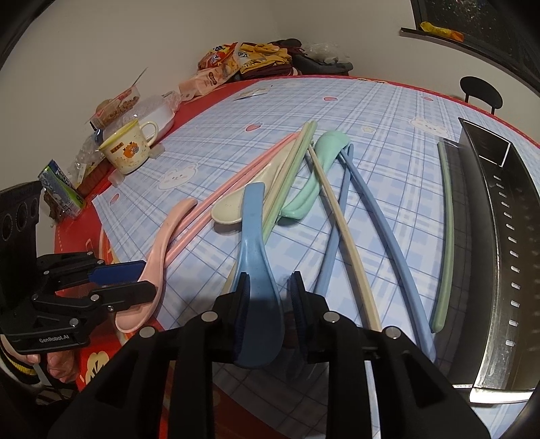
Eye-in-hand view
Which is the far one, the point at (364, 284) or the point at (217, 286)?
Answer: point at (217, 286)
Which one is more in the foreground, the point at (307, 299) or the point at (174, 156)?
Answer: point at (307, 299)
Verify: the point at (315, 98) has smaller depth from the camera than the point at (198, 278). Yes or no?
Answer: No.
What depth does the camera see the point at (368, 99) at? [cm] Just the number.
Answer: 29.8
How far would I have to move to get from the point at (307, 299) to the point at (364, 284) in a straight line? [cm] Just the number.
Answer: 4.3
